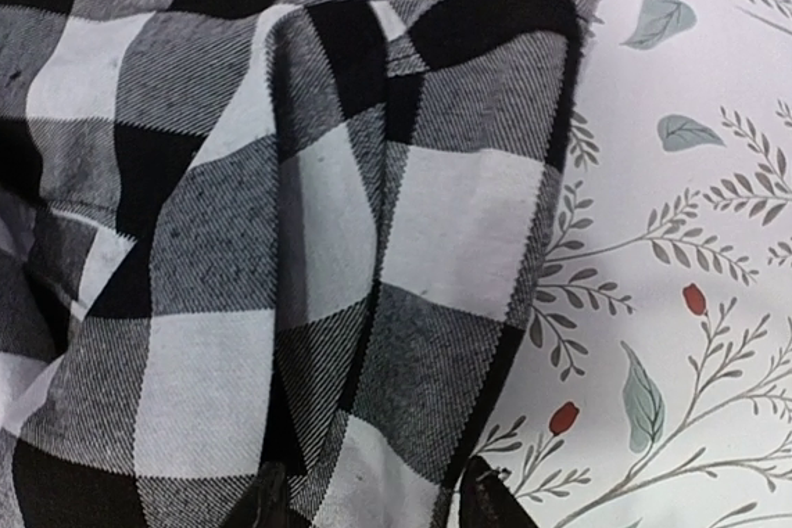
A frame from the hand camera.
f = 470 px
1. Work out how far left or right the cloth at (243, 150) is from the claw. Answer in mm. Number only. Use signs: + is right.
-31
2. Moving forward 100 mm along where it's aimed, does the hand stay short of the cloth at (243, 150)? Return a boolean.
false
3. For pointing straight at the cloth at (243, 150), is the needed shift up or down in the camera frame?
up
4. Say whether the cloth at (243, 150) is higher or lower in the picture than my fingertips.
higher
